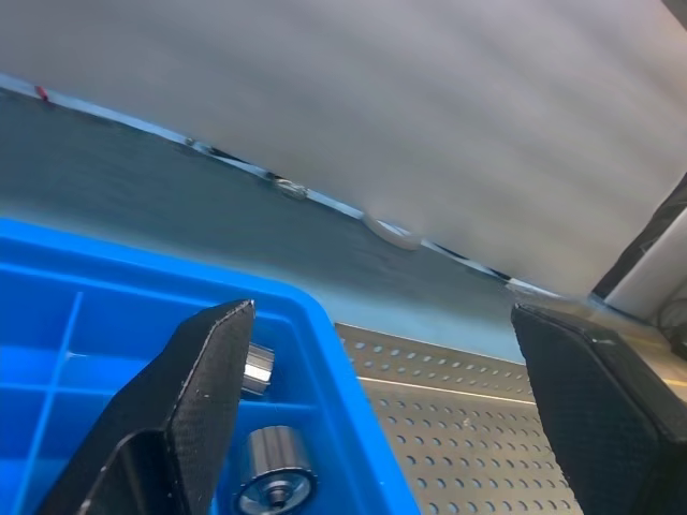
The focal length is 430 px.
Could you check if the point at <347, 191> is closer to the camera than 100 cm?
yes
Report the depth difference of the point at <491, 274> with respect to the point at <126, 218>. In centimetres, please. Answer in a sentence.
I'd say 35.4 cm.
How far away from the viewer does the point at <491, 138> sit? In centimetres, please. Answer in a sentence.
I'd say 61.0 cm.
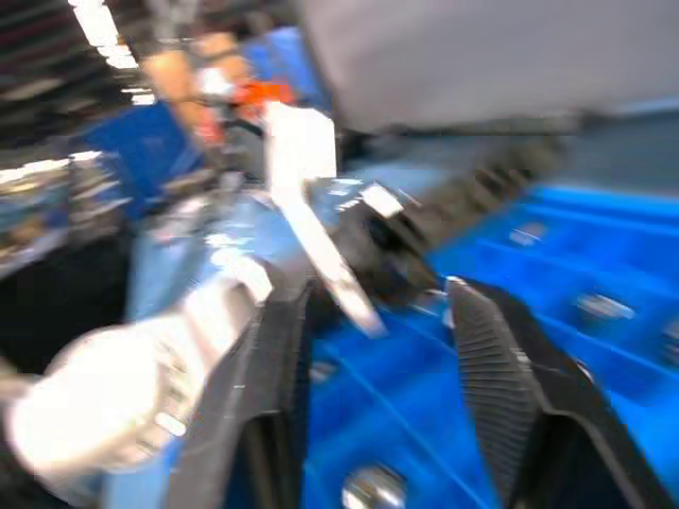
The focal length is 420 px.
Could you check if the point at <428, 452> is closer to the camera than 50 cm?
yes
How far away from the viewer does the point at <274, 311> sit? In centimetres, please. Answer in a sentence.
I'd say 8.3 cm.
